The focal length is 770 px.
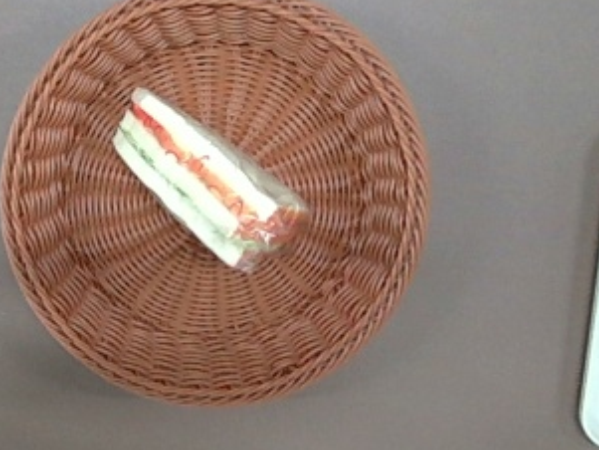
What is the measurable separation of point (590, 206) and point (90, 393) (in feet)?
1.35

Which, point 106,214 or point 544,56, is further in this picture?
point 544,56

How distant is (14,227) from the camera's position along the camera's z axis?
0.51m

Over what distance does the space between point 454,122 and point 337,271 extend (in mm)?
140

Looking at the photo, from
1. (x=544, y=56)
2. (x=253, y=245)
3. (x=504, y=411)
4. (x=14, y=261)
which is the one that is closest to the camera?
(x=253, y=245)

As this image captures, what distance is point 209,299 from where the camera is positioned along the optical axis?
1.907 ft

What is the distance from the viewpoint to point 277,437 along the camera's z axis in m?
0.62

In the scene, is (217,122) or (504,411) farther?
(504,411)

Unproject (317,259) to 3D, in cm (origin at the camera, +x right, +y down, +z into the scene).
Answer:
(1.2, 2.7, 58.7)

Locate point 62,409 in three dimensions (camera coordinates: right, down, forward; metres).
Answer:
(-0.189, 0.147, 0.591)

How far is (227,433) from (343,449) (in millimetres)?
95

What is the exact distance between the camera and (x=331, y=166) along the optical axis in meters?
0.57

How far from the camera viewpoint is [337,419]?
626 millimetres

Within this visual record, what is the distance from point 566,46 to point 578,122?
56 mm

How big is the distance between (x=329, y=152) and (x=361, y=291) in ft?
0.34

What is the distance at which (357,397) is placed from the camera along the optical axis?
62.5 cm

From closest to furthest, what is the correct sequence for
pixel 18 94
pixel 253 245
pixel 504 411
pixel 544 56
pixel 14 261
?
pixel 253 245
pixel 14 261
pixel 18 94
pixel 544 56
pixel 504 411

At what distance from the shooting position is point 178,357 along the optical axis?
568mm

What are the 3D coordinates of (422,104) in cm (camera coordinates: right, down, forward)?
(8.8, -8.8, 59.3)

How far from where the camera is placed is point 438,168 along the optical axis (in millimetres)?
603

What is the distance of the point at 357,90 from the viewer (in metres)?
0.54

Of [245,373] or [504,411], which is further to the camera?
[504,411]

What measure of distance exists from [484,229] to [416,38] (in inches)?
6.01
